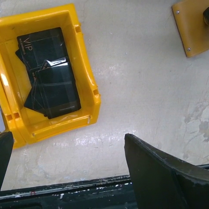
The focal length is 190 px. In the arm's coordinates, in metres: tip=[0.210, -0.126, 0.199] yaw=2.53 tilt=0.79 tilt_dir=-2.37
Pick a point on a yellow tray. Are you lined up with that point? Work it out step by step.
Yellow tray: pixel (33, 13)
Where the gripper would land if it went straight down: (53, 113)
Offset right in the image ~ -0.029 m
Offset up in the image ~ 0.136 m
Image right, in the arm's axes = (cos(yaw), sin(yaw)) = (cos(2.53), sin(2.53)) = (-0.819, 0.574)
Image up, in the arm's axes = (-sin(yaw), cos(yaw)) = (-0.574, -0.819)
Move = offset right * image right + offset up * image up = -0.029 * (-0.819, 0.574) + 0.136 * (-0.574, -0.819) = (-0.054, -0.128) m
Goal = tip + move = (0.210, -0.126) + (-0.054, -0.128) = (0.156, -0.254) m
Distance to move = sqrt((-0.054)**2 + (-0.128)**2) = 0.139 m
Lined up (within 0.02 m)? 0.139 >= 0.02, so no
